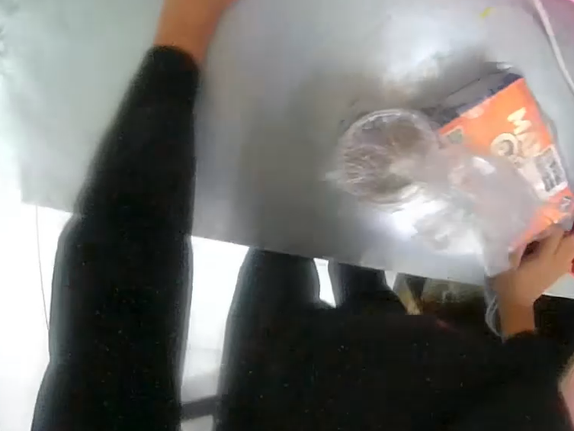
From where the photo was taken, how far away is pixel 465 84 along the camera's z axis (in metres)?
0.47

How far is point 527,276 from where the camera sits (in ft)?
1.71

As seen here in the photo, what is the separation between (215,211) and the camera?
517mm

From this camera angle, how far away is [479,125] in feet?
1.38

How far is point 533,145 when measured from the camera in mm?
428

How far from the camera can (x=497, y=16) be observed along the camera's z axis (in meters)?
0.43

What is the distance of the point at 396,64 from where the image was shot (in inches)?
18.12

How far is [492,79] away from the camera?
1.524 feet
